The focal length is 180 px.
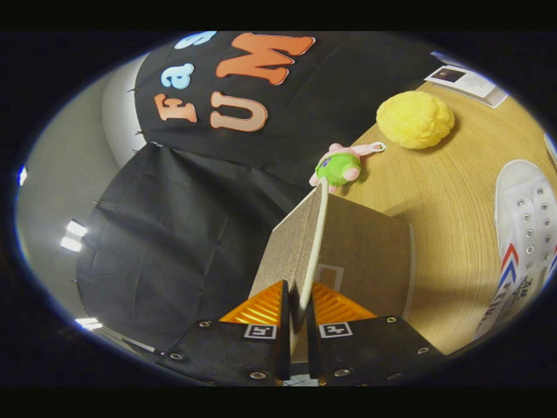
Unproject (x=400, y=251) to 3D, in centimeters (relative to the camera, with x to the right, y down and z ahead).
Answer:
(14.6, 4.5, 17.2)

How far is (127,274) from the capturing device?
0.54 meters

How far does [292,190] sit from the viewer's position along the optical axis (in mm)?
964

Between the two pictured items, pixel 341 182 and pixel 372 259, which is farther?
pixel 341 182

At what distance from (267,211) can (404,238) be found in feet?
2.65

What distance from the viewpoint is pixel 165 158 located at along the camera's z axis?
33.54 inches

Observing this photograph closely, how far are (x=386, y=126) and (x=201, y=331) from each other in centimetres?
32.9

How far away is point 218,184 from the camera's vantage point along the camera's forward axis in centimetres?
93.2

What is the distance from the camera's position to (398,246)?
0.17 m

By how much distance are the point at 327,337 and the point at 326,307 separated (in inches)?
1.31

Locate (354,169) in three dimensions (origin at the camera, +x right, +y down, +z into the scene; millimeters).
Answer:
(171, -93, 373)

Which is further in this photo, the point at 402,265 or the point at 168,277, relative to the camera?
the point at 168,277

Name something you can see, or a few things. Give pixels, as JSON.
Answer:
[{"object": "fuzzy yellow ball", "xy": [416, 119]}, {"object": "storage box lid", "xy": [300, 237]}, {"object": "printed card", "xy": [466, 82]}, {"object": "wooden table", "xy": [439, 192]}, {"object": "white canvas shoe", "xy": [530, 226]}]

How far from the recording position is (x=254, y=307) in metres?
0.10

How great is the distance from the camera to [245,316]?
3.48 inches

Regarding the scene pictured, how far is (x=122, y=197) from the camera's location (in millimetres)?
671

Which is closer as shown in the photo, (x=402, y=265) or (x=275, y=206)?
(x=402, y=265)

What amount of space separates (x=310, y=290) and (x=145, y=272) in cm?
80.3
